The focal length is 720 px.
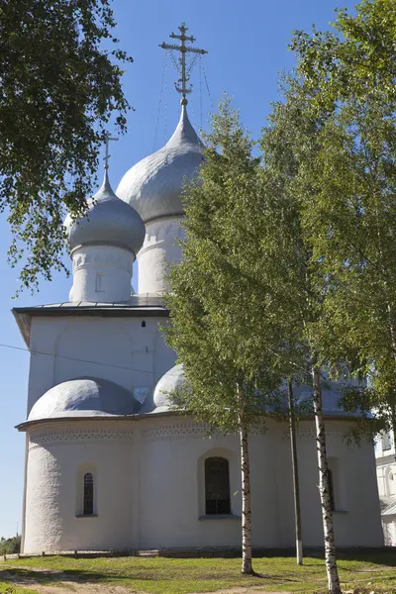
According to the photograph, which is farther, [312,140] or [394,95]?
[312,140]

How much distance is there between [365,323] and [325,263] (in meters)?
1.43

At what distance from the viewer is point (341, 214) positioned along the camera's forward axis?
11.5 metres

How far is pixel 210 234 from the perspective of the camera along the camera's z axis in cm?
1623

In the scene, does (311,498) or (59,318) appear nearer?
(311,498)

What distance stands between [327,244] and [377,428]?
6448 millimetres

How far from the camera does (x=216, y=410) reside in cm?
1603

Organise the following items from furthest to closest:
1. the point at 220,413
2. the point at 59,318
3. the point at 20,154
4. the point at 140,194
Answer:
the point at 140,194 → the point at 59,318 → the point at 220,413 → the point at 20,154

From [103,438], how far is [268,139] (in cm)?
1037

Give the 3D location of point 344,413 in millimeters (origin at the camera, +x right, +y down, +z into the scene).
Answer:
(4187, 3336, 20688)

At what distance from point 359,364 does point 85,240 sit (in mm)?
15121

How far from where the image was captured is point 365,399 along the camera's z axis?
15.2 metres

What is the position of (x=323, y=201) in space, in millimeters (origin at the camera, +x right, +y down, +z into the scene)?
(2007, -1531, 11562)

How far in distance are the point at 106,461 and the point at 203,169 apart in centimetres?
877

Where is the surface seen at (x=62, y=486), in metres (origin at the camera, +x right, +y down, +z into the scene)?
(-3.72, 5.22, 19.88)

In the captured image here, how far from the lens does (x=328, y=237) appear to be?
11664 millimetres

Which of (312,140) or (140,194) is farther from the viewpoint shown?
(140,194)

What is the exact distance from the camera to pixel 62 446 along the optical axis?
66.4 ft

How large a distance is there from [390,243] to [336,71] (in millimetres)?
2827

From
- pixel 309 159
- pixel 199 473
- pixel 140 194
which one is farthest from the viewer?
pixel 140 194

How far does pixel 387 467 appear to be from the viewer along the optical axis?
41.5 m

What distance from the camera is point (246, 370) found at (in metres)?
15.2

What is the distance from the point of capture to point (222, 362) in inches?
606
